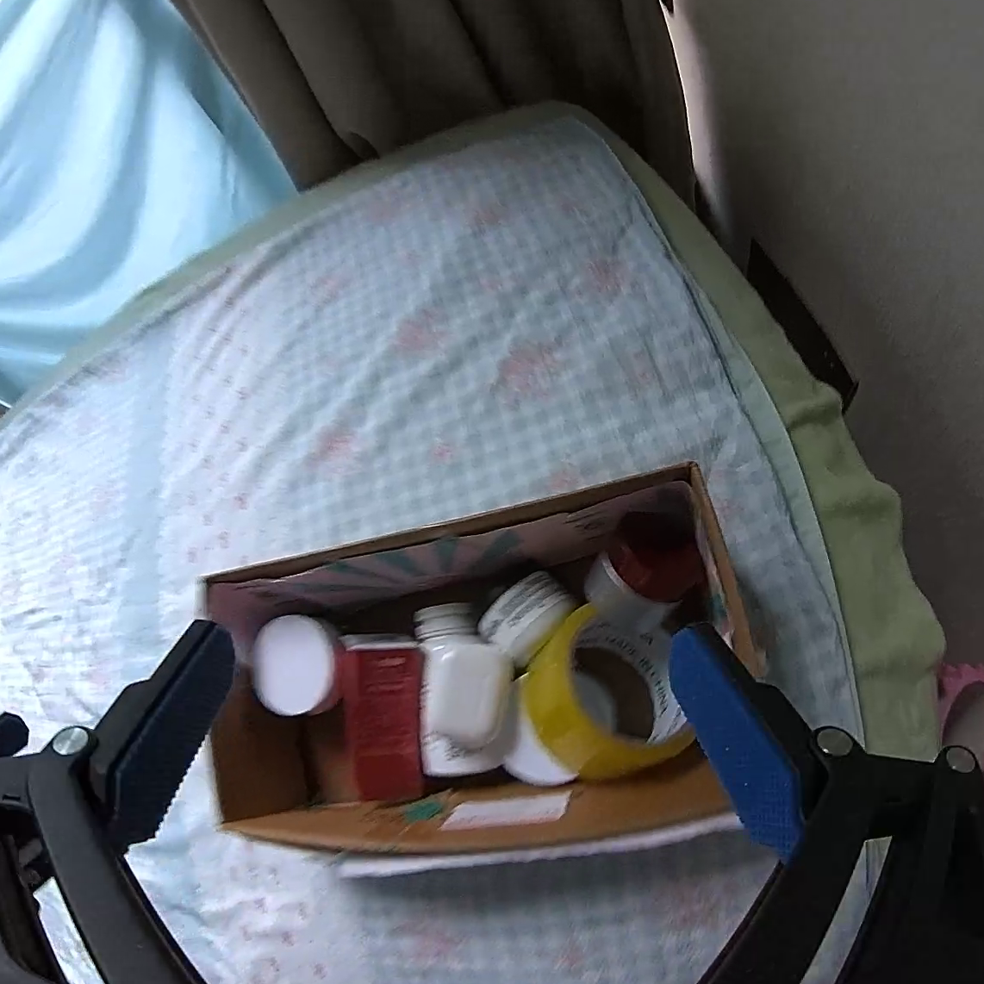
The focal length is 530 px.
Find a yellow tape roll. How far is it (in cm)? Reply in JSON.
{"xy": [568, 732], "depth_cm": 23.2}
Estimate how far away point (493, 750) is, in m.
0.275
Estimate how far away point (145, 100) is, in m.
0.592
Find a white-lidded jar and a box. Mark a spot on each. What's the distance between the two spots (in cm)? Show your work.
White-lidded jar: pixel (520, 619), depth ≈ 28.7 cm
Box: pixel (262, 751), depth ≈ 31.5 cm
Gap across the image ≈ 20.1 cm
Depth gap = 31.5 - 28.7 = 2.8 cm
Straight-line distance = √(gap across the image² + depth gap²) = √(20.1² + 2.8²) = 20.3 cm
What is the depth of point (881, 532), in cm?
27.4
